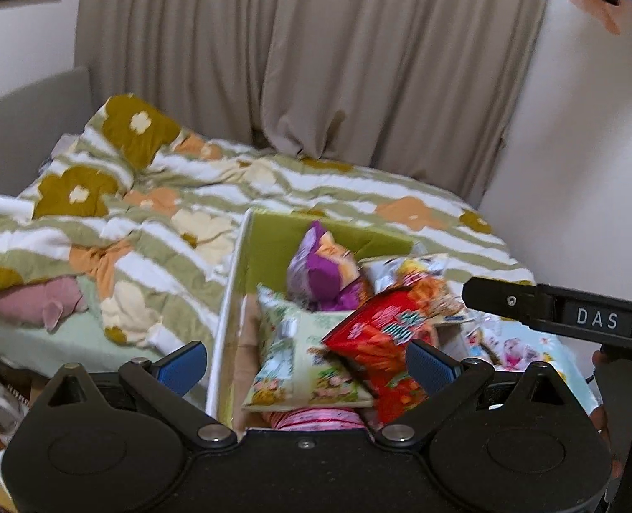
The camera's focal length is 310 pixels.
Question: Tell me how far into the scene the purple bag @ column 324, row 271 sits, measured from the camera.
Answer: 315 mm

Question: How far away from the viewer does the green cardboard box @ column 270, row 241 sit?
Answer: 411 mm

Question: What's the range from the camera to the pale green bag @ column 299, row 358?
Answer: 242 mm

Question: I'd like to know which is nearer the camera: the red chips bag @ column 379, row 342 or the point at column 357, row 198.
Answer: The red chips bag @ column 379, row 342

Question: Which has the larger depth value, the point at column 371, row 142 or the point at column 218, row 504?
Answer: The point at column 371, row 142

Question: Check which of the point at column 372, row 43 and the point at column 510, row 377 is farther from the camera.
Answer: The point at column 372, row 43

